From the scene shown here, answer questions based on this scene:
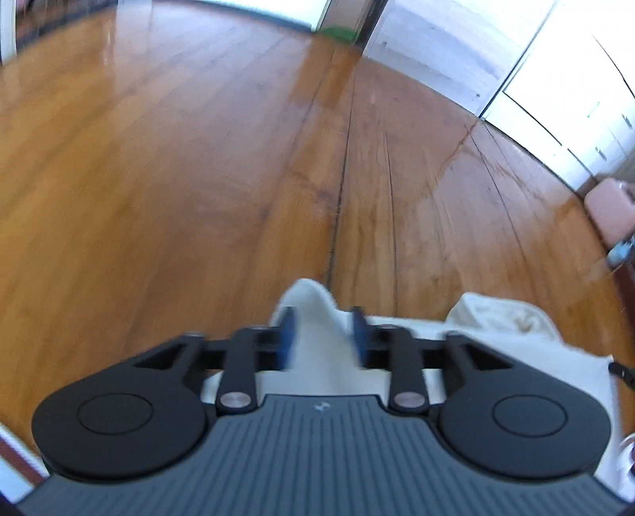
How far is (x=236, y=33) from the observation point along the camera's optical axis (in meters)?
0.562

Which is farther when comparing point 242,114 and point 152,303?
point 242,114

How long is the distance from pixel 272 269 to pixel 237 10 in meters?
1.010

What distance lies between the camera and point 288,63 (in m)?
0.508

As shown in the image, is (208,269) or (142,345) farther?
(208,269)

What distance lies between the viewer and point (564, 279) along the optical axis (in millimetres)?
424

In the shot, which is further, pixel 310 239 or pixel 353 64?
pixel 353 64

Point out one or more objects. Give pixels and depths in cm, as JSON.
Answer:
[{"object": "wooden floor", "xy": [159, 179], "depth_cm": 24.4}]

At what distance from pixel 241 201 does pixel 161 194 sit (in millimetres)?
75

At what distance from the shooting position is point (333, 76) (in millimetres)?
534

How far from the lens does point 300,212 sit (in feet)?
0.916

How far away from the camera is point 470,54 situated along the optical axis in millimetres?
682

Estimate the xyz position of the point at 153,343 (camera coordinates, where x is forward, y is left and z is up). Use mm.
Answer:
(168, 109, -61)

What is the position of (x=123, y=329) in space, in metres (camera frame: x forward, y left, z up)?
(0.164, 0.132, -0.053)

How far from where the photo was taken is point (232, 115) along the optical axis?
0.338 meters

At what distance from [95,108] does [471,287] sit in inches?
20.40

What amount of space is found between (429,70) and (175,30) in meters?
0.737

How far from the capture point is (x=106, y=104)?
0.921 ft
